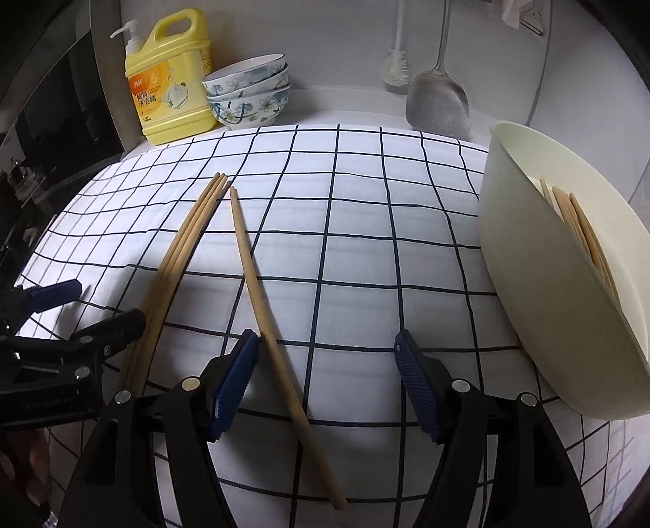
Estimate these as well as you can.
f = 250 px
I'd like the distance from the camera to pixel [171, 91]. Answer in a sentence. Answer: Its depth is about 0.229 meters.
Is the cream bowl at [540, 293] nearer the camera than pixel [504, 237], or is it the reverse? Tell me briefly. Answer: The cream bowl at [540, 293], it seems.
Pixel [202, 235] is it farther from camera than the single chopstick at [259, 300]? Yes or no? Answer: yes
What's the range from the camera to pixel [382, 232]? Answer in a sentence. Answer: I'd say 0.169 meters.
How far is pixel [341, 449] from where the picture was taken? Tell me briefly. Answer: Depth: 0.093 meters.
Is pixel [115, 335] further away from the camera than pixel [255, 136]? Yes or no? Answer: no
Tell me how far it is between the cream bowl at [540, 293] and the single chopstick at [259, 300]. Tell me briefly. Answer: Roughly 0.150 meters.
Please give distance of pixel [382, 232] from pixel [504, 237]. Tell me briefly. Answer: Just about 0.083 meters.
